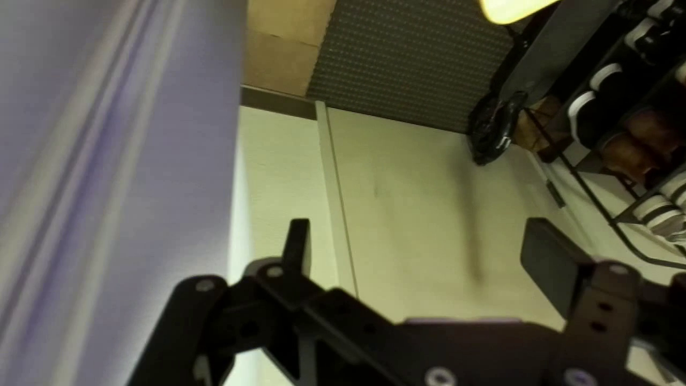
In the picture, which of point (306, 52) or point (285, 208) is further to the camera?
point (306, 52)

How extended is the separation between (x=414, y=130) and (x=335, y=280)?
2.524 feet

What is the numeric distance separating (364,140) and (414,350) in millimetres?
1281

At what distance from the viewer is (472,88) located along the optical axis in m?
1.43

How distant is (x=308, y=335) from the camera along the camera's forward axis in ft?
0.31

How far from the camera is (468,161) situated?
150.4 centimetres

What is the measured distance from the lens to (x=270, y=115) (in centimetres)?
121.7

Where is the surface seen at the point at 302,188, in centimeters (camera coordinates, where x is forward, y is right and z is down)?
(108.3, -11.8, -1.4)

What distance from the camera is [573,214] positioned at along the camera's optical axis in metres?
1.49

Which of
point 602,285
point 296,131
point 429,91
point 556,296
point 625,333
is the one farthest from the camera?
point 429,91

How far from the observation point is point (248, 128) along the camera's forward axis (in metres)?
1.14

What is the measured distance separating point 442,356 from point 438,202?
4.075 ft

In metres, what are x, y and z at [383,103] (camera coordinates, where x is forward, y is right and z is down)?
(1.421, 0.140, -0.325)

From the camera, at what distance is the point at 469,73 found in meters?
1.38

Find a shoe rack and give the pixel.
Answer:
(613, 222)

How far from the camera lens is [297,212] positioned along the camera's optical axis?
102.3cm

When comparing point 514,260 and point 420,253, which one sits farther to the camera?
point 514,260

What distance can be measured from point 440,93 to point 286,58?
56.2cm
